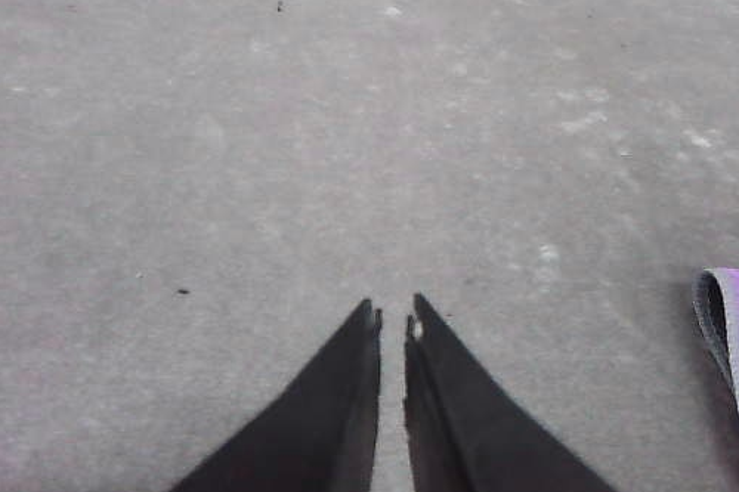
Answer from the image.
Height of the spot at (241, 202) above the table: 0 millimeters
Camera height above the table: 204 millimeters
